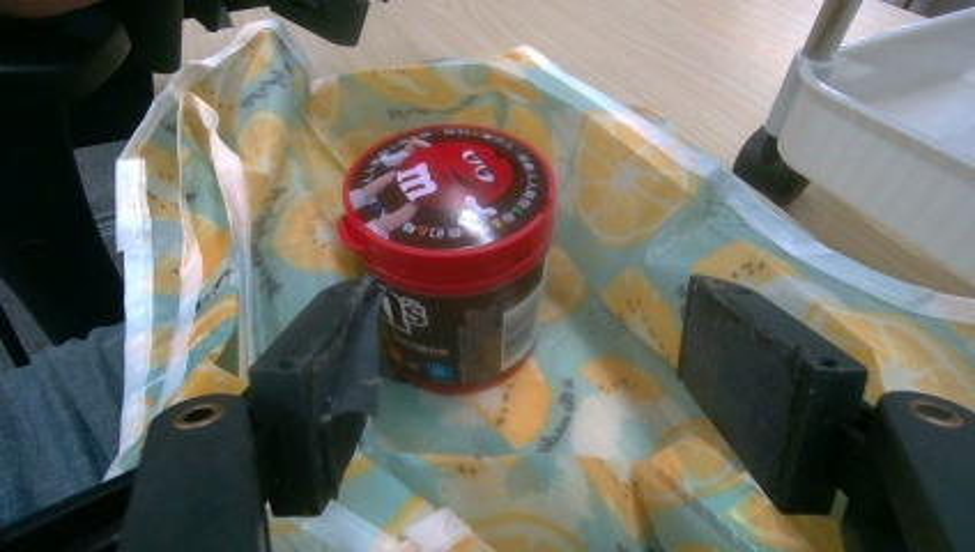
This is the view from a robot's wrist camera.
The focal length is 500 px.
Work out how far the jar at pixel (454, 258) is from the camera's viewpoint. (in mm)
133 mm

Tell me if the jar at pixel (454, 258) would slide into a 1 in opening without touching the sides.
no

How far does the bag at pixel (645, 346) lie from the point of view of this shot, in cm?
18.4 cm

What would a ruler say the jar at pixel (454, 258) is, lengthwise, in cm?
8.9 cm

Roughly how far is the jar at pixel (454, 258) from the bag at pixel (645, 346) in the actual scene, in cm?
9.0 cm

